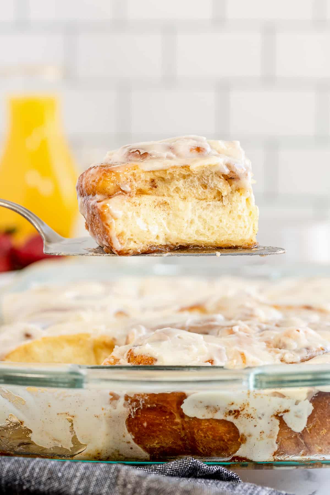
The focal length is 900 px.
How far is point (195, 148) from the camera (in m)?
0.422
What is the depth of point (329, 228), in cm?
65.4
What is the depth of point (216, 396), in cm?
38.8
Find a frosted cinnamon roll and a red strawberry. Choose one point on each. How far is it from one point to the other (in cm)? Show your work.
Frosted cinnamon roll: at (170, 196), depth ≈ 43.1 cm
Red strawberry: at (29, 252), depth ≈ 67.0 cm
Gap in the image plane ≈ 10.7 cm
Depth gap = 67.0 - 43.1 = 23.9 cm
Straight-line distance = √(gap in the image plane² + depth gap²) = √(10.7² + 23.9²) = 26.2 cm
